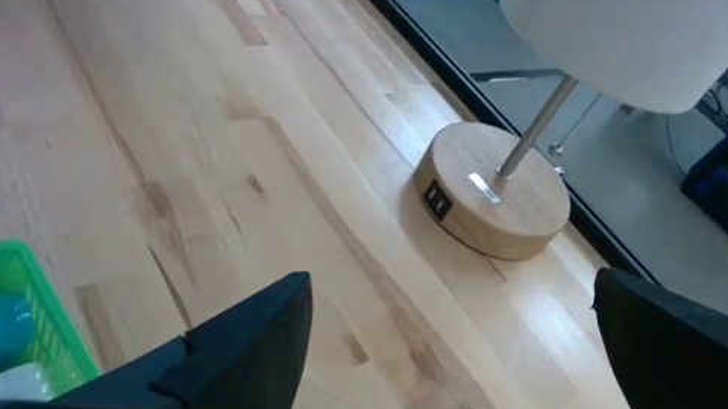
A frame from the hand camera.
Operator: How far is the green basket seen at x=8, y=268 in front of your fingers, counting only the direction they point in metres? Just the number.
Robot: 0.095
Operator: What lateral and vertical jog brings the TCP onto the line toward the white cylinder seen at x=642, y=12 in metres? Just the number. Use signs: + is left and up.
Robot: [-0.109, +0.064]
Operator: How much lateral travel brings the tool tip in line with the green basket seen at x=8, y=268 in metres? Just the number. Positive means left.
Robot: +0.190
Operator: Along the approach axis, how far is the white cylinder seen at x=642, y=12 ahead of the jaws in metres? Just the number.
Robot: 0.191
